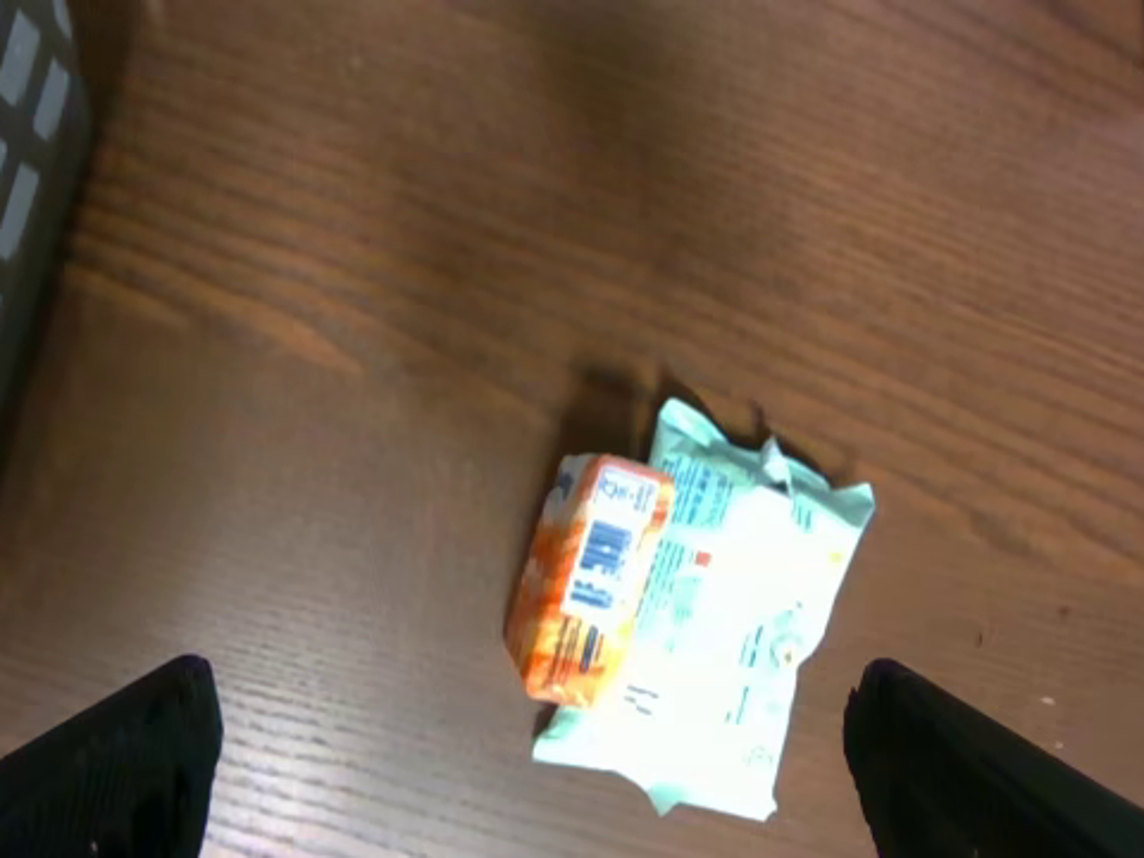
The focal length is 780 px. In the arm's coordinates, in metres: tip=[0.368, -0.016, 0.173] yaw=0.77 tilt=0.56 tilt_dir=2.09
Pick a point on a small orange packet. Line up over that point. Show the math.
Small orange packet: at (608, 501)
Where the gripper would land: (445, 567)
Error right in the picture ≈ 0.046 m
Error up in the picture ≈ 0.024 m
Picture right, in the arm's axes = (cos(yaw), sin(yaw)) = (cos(0.77), sin(0.77)) = (0.718, 0.696)
Picture up, in the arm's axes = (-sin(yaw), cos(yaw)) = (-0.696, 0.718)
Move = error right × picture right + error up × picture up = 0.046 × (0.718, 0.696) + 0.024 × (-0.696, 0.718) = (0.016, 0.049) m
New position = tip + move = (0.368, -0.016) + (0.016, 0.049) = (0.384, 0.033) m
Distance to move = √(0.016² + 0.049²) = 0.052 m
Lined up before the move (within 0.02 m)? 0.052 ≥ 0.02, so no
